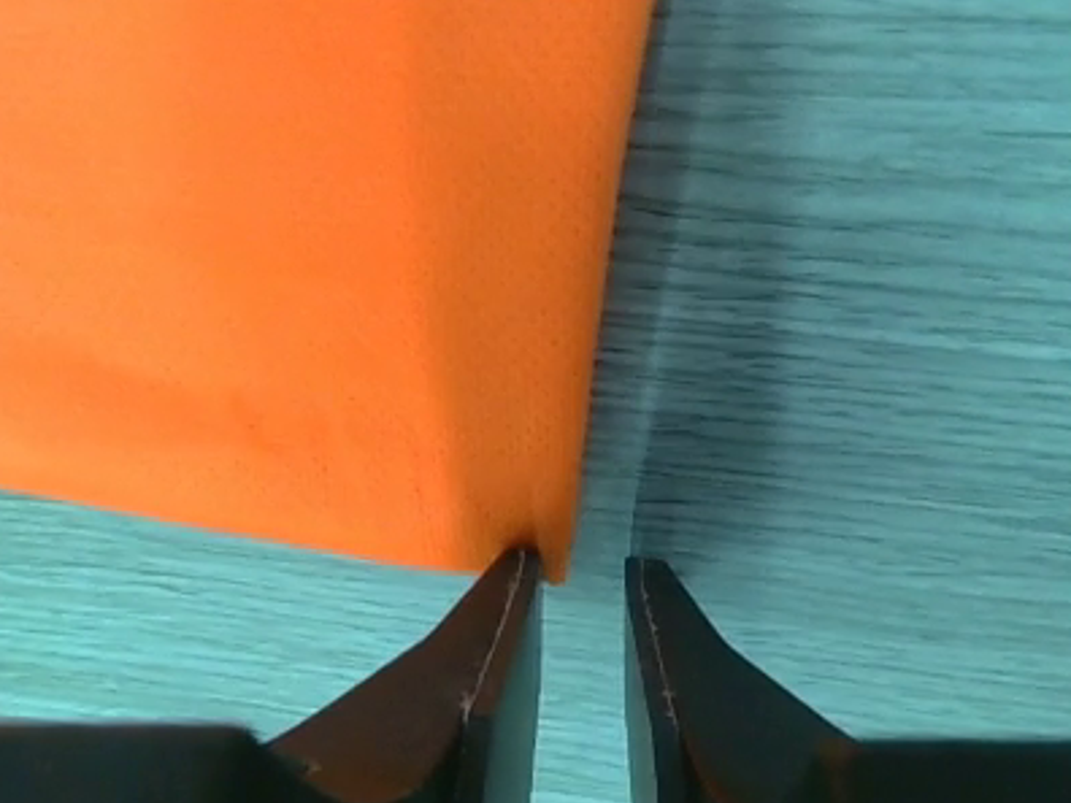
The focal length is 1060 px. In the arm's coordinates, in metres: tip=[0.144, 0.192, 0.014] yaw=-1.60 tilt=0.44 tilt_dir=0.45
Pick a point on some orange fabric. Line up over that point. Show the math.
Orange fabric: at (174, 147)
Going straight down, the gripper lands at: (583, 566)
Offset right in the picture ≈ -0.052 m
Offset up in the picture ≈ 0.059 m
Picture right, in the arm's axes = (cos(yaw), sin(yaw)) = (cos(-1.60), sin(-1.60)) = (-0.029, -1.000)
Picture up, in the arm's axes = (-sin(yaw), cos(yaw)) = (1.000, -0.029)
Move = offset right × picture right + offset up × picture up = -0.052 × (-0.029, -1.000) + 0.059 × (1.000, -0.029) = (0.061, 0.050) m
Goal = tip + move = (0.144, 0.192) + (0.061, 0.050) = (0.205, 0.242) m
Distance to move = √(0.061² + 0.050²) = 0.079 m
Already lined up (within 0.02 m)? 0.079 ≥ 0.02, so no
